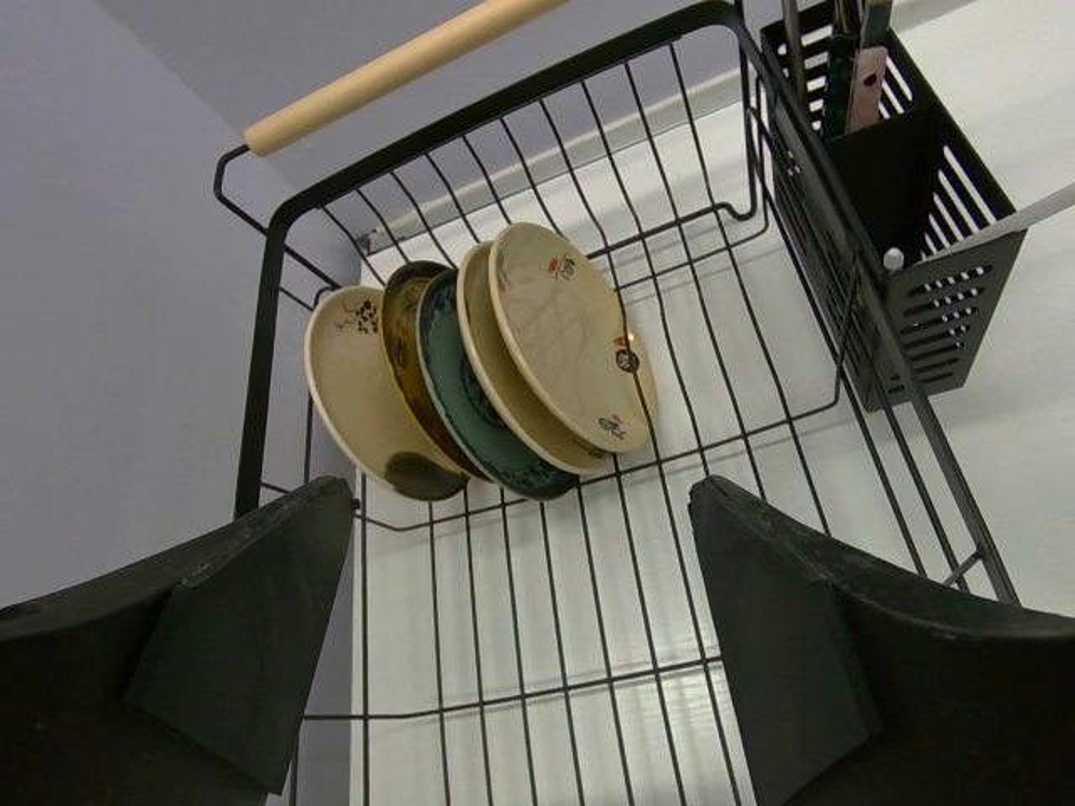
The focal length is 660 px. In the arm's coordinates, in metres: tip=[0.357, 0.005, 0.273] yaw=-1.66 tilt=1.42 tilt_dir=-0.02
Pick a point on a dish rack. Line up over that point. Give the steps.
Dish rack: at (540, 645)
Spot straight below the gripper: (730, 655)
Gap right in the picture ≈ -0.112 m
Gap up in the picture ≈ 0.014 m
Picture right, in the arm's axes = (cos(yaw), sin(yaw)) = (cos(-1.66), sin(-1.66)) = (-0.089, -0.996)
Picture up, in the arm's axes = (-sin(yaw), cos(yaw)) = (0.996, -0.089)
Move = gap right × picture right + gap up × picture up = -0.112 × (-0.089, -0.996) + 0.014 × (0.996, -0.089) = (0.024, 0.110) m
Target = tip + move = (0.357, 0.005) + (0.024, 0.110) = (0.381, 0.115) m
Length of the move = √(0.024² + 0.110²) = 0.113 m
Lined up to begin with (within 0.02 m)? 0.113 ≥ 0.02, so no
